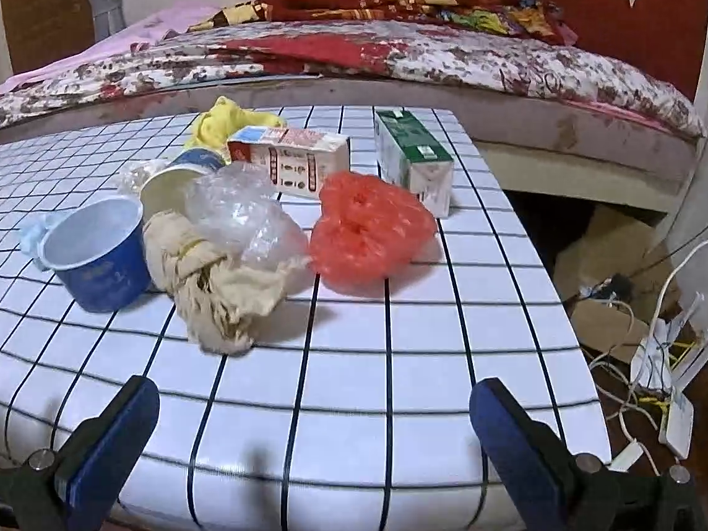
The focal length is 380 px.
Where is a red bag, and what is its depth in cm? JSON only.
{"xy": [372, 226], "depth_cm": 22.3}
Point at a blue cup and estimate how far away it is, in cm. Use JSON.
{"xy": [115, 281], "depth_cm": 22.4}
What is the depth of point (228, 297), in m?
0.192
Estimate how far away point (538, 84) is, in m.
0.529
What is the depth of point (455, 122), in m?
0.478
